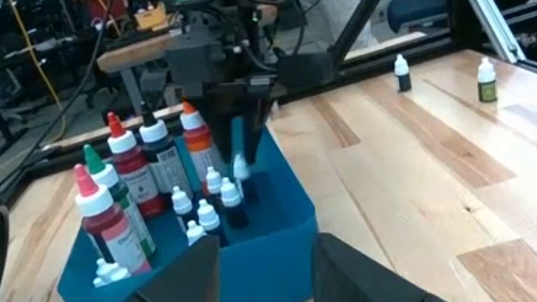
> How far away does the small bottle located at <232, 206> sit from the point where this was shot in centimeters? Return JSON.
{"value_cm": 44.5}
> distance left right from fingers to the small bottle located at <232, 206> in centimeters? Return JSON. Count left as positive.
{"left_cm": 0.5}
